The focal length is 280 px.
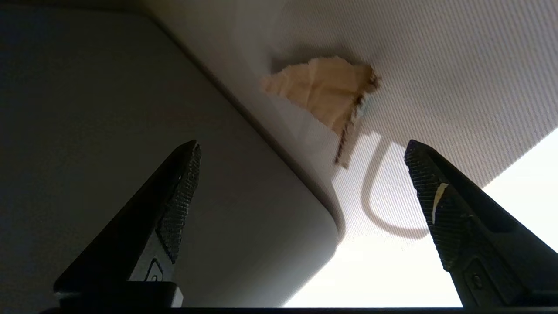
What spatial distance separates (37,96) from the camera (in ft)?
0.624

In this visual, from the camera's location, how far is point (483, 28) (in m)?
0.117

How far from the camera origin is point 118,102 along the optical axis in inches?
8.20

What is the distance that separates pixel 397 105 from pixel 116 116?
0.186m

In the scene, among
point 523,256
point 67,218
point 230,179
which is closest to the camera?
point 523,256

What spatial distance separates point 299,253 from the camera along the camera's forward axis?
174mm

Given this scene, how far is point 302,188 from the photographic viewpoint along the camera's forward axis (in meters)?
0.210

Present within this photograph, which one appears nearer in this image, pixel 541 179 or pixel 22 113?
pixel 541 179

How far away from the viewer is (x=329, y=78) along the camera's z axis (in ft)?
0.547

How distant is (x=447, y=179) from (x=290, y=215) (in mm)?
116

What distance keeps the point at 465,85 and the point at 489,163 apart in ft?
0.124

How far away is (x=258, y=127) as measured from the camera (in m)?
0.240

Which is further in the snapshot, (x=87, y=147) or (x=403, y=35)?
(x=87, y=147)

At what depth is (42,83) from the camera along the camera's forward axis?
0.197 m

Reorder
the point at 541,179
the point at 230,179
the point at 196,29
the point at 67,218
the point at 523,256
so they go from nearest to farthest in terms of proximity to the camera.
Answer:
the point at 523,256 → the point at 541,179 → the point at 67,218 → the point at 230,179 → the point at 196,29

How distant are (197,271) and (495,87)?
16.7cm

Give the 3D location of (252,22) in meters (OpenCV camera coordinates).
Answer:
(-0.020, -0.103, 0.213)

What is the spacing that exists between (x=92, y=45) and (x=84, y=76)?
44 mm

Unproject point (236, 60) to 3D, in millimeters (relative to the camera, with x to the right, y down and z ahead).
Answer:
(-36, -82, 238)

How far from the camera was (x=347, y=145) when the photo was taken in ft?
0.600

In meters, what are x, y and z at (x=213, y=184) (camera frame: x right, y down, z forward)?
(-0.044, 0.018, 0.189)

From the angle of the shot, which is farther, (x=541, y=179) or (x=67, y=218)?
(x=67, y=218)

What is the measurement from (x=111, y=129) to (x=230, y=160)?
0.270ft
